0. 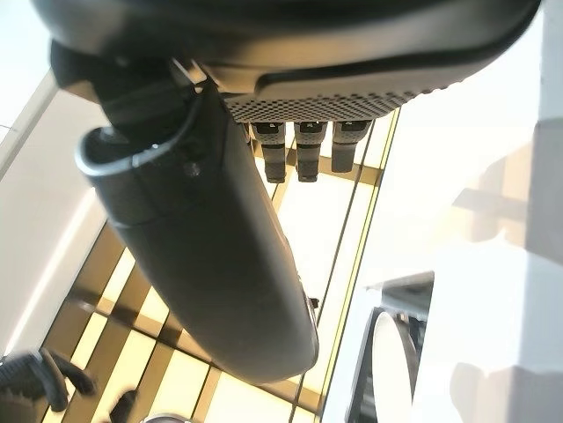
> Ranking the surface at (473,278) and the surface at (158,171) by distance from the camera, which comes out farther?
The surface at (473,278)
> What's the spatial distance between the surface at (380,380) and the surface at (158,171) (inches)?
Approximately 22.4 inches
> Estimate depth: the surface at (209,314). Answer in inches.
Approximately 2.6 inches
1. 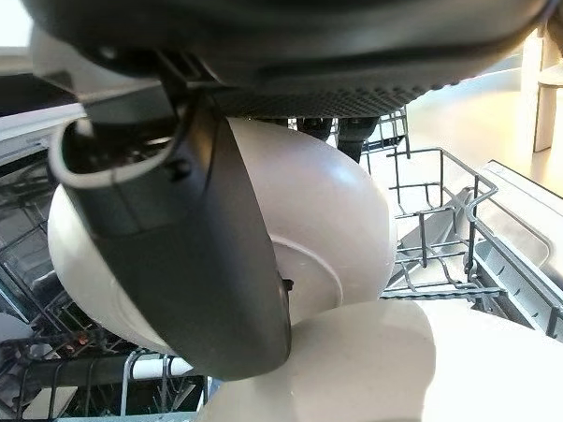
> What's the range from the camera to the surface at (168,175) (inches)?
Approximately 1.9 inches
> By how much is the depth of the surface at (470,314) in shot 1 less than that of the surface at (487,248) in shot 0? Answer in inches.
1.7 inches
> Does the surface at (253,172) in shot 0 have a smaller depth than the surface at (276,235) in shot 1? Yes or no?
Yes
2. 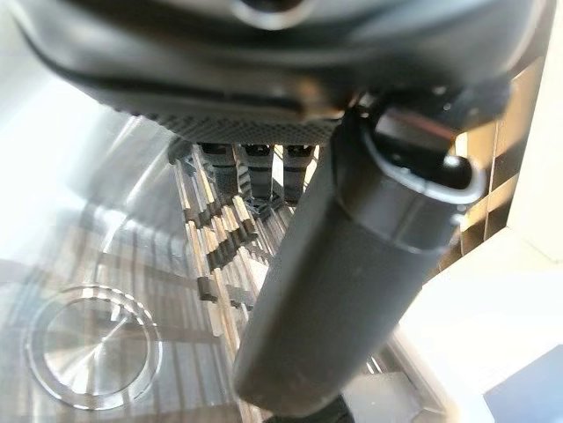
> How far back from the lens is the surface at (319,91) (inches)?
Approximately 2.1 inches
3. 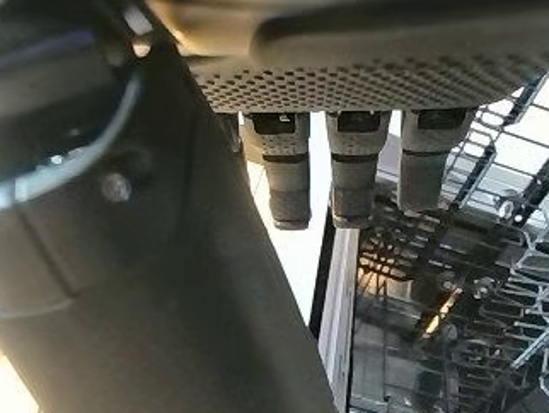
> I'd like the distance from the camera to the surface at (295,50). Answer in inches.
Approximately 2.5 inches
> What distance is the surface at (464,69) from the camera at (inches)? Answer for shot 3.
Approximately 2.8 inches
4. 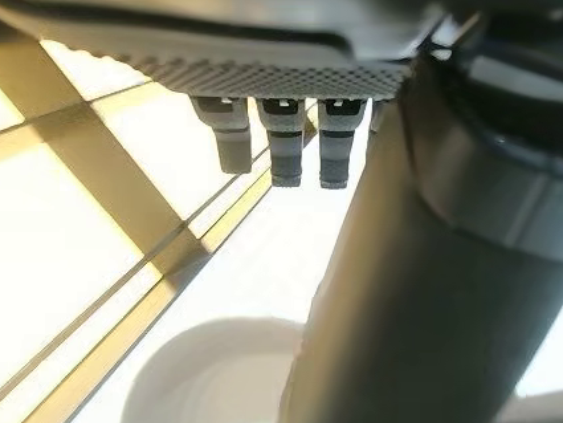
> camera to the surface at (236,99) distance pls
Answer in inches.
Approximately 4.6 inches
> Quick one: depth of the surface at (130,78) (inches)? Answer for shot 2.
Approximately 2.0 inches
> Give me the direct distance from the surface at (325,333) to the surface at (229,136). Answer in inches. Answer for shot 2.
Approximately 2.4 inches
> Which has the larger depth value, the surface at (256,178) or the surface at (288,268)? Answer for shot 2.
The surface at (256,178)
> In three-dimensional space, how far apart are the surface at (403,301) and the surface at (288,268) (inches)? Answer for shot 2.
Approximately 1.1 inches
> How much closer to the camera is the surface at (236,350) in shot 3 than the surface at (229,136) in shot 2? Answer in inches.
0.9 inches
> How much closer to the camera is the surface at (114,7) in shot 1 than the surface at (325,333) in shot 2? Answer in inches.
0.9 inches
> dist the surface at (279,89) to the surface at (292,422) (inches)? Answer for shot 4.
Approximately 2.5 inches
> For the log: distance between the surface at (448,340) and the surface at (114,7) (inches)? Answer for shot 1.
Approximately 5.1 inches
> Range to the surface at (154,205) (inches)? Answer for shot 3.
Approximately 2.1 inches
